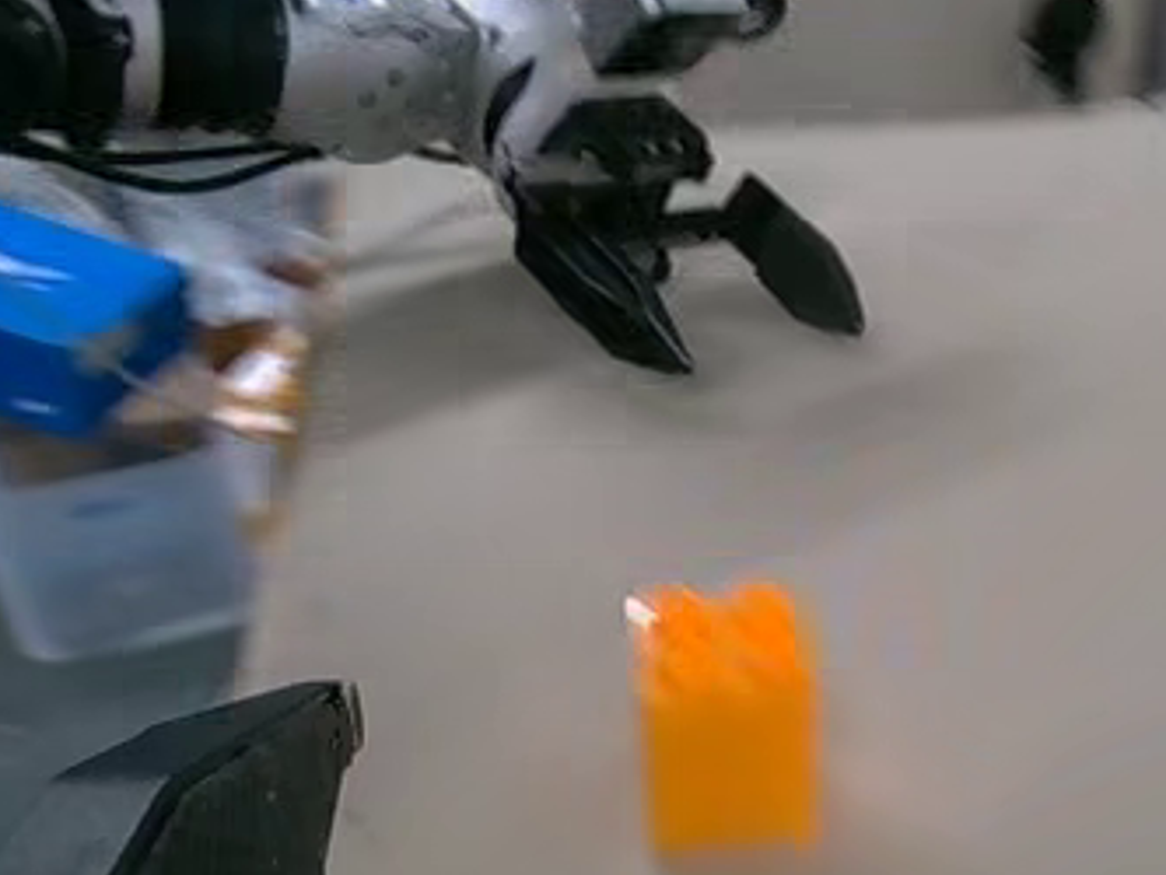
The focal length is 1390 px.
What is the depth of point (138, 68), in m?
0.397
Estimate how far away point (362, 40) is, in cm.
43.5
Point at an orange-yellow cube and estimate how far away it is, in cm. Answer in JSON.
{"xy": [719, 666], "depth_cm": 24.7}
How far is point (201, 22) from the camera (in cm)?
40.5
